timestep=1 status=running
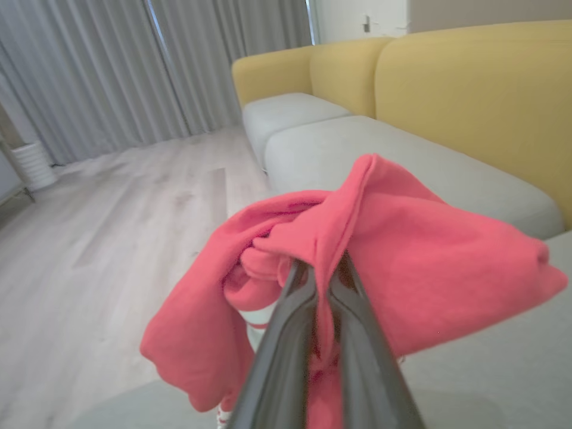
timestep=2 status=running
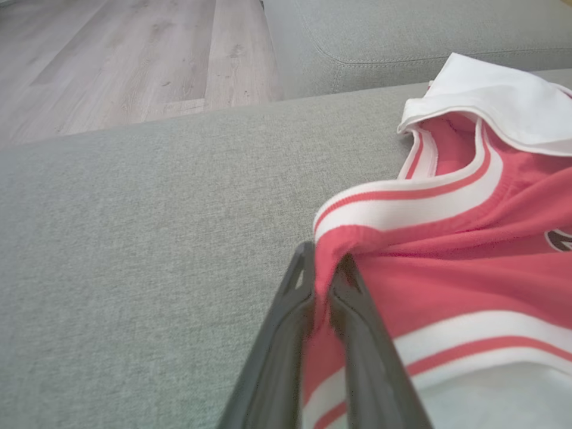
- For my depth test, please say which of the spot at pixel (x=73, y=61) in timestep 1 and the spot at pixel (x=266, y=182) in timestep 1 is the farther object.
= spot at pixel (x=73, y=61) in timestep 1
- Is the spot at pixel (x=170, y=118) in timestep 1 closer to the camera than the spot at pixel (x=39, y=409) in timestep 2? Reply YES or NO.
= NO.
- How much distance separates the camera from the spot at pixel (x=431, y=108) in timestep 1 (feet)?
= 3.4
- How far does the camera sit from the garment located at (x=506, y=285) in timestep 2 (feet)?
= 0.3
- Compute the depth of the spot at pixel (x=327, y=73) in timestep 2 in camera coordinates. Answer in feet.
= 1.4
